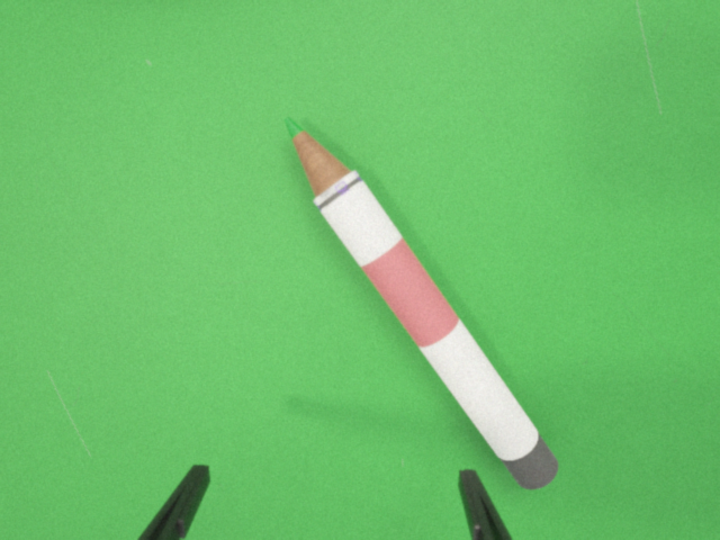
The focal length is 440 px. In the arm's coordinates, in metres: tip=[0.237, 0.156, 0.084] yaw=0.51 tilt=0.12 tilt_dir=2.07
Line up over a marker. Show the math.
Marker: at (424, 313)
Going straight down, the gripper lands at: (341, 407)
Error right in the picture ≈ 0.024 m
Error up in the picture ≈ 0.037 m
Picture right, in the arm's axes = (cos(yaw), sin(yaw)) = (cos(0.51), sin(0.51)) = (0.873, 0.488)
Picture up, in the arm's axes = (-sin(yaw), cos(yaw)) = (-0.488, 0.873)
Move = error right × picture right + error up × picture up = 0.024 × (0.873, 0.488) + 0.037 × (-0.488, 0.873) = (0.003, 0.044) m
Goal = tip + move = (0.237, 0.156) + (0.003, 0.044) = (0.240, 0.200) m
Distance to move = √(0.003² + 0.044²) = 0.044 m
Lined up before the move (within 0.02 m)? 0.044 ≥ 0.02, so no
